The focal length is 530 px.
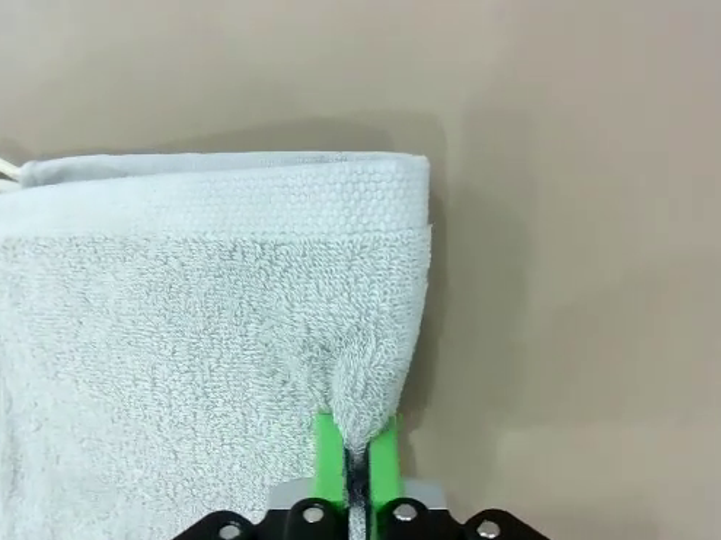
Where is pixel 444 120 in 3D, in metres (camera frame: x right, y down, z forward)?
(0.024, -0.043, 0.146)

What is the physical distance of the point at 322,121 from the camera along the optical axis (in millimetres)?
154

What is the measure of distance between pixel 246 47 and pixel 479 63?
7.2 centimetres

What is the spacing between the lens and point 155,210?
0.141 m

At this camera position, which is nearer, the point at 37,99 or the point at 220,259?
the point at 220,259

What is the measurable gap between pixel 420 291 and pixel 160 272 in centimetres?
7.5

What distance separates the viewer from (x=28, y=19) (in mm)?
173

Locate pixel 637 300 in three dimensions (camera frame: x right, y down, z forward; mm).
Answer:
(82, 8, 141)

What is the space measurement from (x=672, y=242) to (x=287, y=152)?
4.48 inches

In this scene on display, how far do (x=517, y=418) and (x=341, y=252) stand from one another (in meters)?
0.077

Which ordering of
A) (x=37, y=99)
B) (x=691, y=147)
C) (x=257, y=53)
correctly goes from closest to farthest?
1. (x=691, y=147)
2. (x=257, y=53)
3. (x=37, y=99)

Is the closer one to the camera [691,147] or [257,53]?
[691,147]

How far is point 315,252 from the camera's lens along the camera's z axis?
0.437ft

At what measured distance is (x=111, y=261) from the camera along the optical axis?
14.9 centimetres

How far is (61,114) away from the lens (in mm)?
175

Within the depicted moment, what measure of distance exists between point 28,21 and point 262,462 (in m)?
0.199

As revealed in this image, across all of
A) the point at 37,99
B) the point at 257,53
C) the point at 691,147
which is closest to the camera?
the point at 691,147

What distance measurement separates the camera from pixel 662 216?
136mm

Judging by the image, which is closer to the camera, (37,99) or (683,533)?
(683,533)

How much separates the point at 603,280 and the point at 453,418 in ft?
0.206

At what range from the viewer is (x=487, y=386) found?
15.5 centimetres

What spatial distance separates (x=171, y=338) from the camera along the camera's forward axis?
15.1 cm

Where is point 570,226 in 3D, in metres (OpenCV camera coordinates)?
(0.060, -0.013, 0.143)
